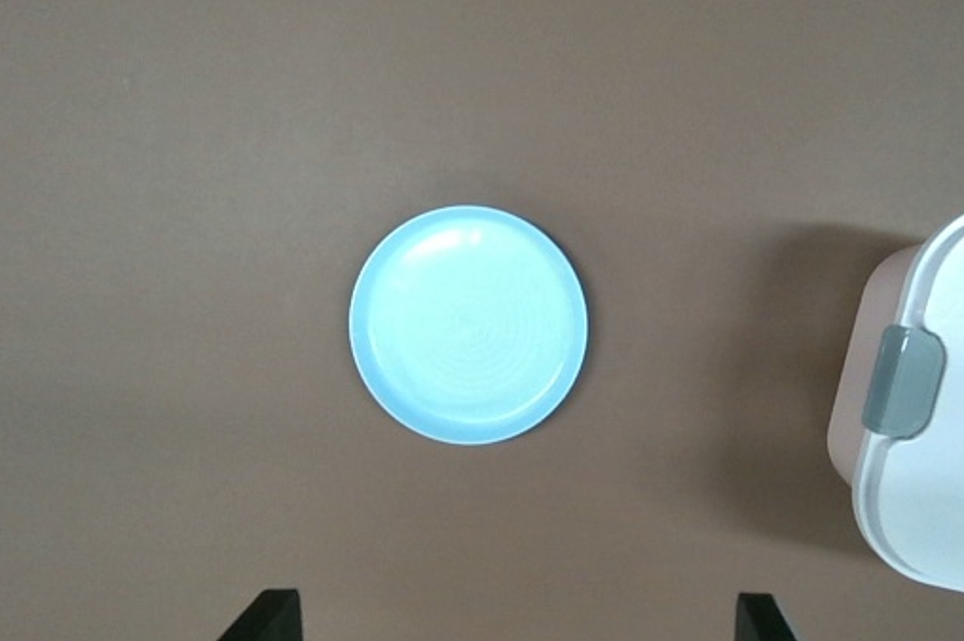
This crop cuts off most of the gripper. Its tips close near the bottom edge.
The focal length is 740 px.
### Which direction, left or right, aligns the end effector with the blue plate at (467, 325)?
left

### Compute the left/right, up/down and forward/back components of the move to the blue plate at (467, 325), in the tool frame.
left 0.066 metres / up 0.049 metres / forward 0.421 metres

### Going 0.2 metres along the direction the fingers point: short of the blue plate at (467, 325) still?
yes

